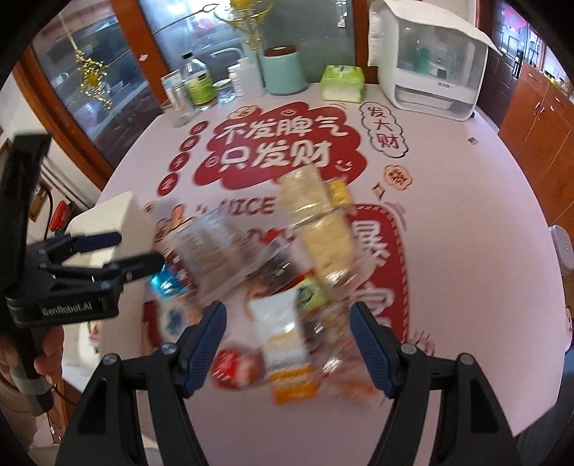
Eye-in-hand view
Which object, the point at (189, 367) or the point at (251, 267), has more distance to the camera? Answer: Between the point at (251, 267) and the point at (189, 367), the one that lies farther from the camera is the point at (251, 267).
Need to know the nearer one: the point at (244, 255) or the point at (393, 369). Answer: Depth-wise, of the point at (244, 255) and the point at (393, 369), the nearer is the point at (393, 369).
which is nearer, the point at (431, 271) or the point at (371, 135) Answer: In this photo, of the point at (431, 271) and the point at (371, 135), the one closer to the camera is the point at (431, 271).
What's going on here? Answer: A black gripper reaches over a pinkish tabletop with a dark red printed pattern. A pile of small wrapped packets and other items lies in the middle. Bottles, a teal container and a clear bin with a white top stand along the far side.
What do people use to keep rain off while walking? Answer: An umbrella
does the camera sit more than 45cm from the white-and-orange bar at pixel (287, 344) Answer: no
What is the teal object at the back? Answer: A round teal container
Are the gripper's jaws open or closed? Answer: The gripper's jaws are open.
